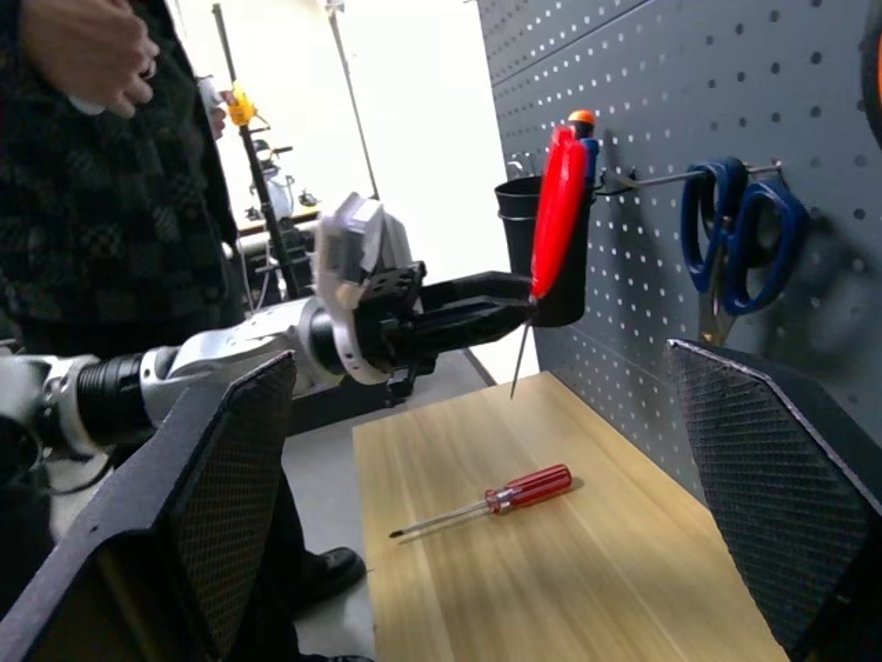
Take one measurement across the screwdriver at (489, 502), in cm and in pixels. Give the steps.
Real span: about 18.6 cm
Edges: (390, 537), (571, 474)
Span in the image = sqrt((571 - 390)^2 + (537 - 474)^2) = 192 px
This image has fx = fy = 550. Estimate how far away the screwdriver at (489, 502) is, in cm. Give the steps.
Depth = focal length * real span / span in the image = 550 * 18.6 / 192 = 53.3 cm
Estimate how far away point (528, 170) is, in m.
0.64
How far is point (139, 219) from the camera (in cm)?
74.2
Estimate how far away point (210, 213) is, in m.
0.82
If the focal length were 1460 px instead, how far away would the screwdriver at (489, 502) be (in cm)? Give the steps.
Depth = focal length * real span / span in the image = 1460 * 18.6 / 192 = 141.4 cm
